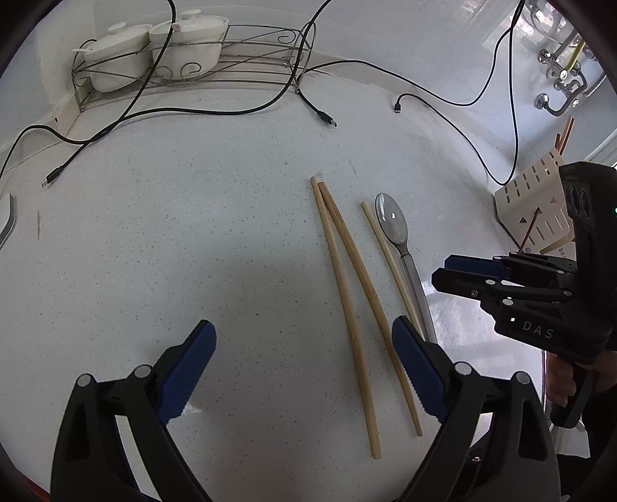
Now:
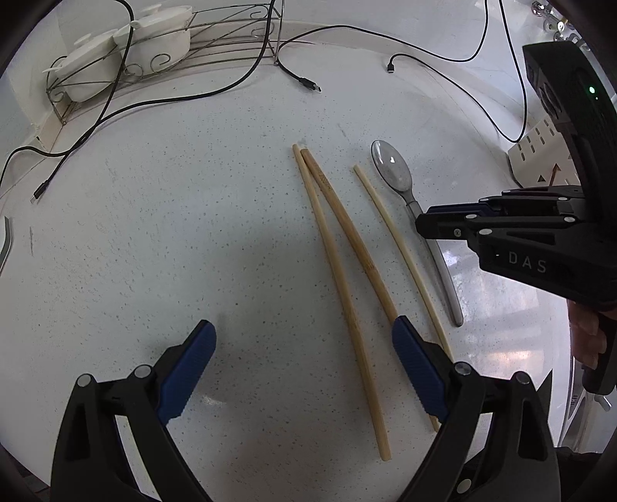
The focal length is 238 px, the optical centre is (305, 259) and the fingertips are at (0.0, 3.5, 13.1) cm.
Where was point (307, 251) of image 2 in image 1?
[320, 273]
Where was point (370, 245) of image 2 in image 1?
[371, 272]
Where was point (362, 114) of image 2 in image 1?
[370, 153]
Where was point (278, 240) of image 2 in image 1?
[295, 262]
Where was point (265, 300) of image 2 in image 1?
[283, 313]
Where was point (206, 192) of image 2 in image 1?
[232, 210]
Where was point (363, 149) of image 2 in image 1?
[369, 187]
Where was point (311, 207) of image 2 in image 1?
[324, 236]
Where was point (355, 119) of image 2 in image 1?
[364, 158]
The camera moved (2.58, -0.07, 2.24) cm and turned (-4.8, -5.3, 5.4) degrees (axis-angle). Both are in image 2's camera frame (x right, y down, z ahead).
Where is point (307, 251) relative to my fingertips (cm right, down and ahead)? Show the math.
In image 1: (320, 273)
Lens distortion: small
With the camera's turn undone = (320, 273) rotated by (4.8, 5.3, -5.4) degrees = (343, 251)
Disparity in x = 343 − 307 = 36 px
Pixels from centre = 343 − 305 = 38 px
Depth = (focal length × move right − pixels from centre × move ahead) / disparity = (238 × 2.58 − 38 × 2.24) / 36 = (614.04 − 85.12) / 36 = 528.92 / 36 = 14.7 cm
Right of the camera = (x − centre x) × depth / focal length = (307 − 305) × 14.7 / 238 = 0.1 cm
Down from the camera = (y − centre y) × depth / focal length = (251 − 259) × 14.7 / 238 = -0.5 cm
From the fingertips = (right, down, depth) − fingertips = (0.1, -0.5, 14.7) − (0.0, 3.5, 13.1) = (0.1, -4.0, 1.6) cm
Would the fingertips close on that exact spot? no
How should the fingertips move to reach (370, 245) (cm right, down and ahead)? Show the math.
In image 1: (371, 272)
Lens distortion: small
With the camera's turn undone = (371, 272) rotated by (4.8, 5.3, -5.4) degrees = (395, 245)
Disparity in x = 395 − 370 = 25 px
Pixels from centre = 395 − 305 = 90 px
Depth = (focal length × move right − pixels from centre × move ahead) / disparity = (238 × 2.58 − 90 × 2.24) / 25 = (614.04 − 201.6) / 25 = 412.44 / 25 = 16.5 cm
Right of the camera ≈ 4.7 cm
Down from the camera ≈ -1.0 cm
From the fingertips = (right, down, depth) − fingertips = (4.7, -1.0, 16.5) − (0.0, 3.5, 13.1) = (4.7, -4.5, 3.4) cm
Would the fingertips close on that exact spot? no
